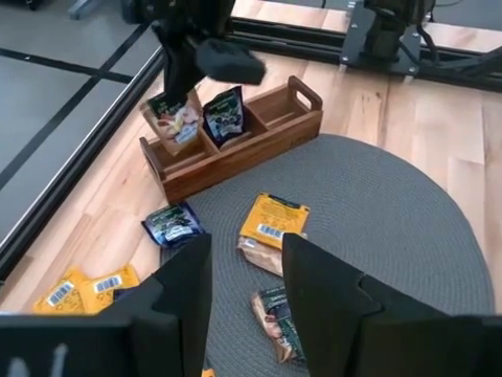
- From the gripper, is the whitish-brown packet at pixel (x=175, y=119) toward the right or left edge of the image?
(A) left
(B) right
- A
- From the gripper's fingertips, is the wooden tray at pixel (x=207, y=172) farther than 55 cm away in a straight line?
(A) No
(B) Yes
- A
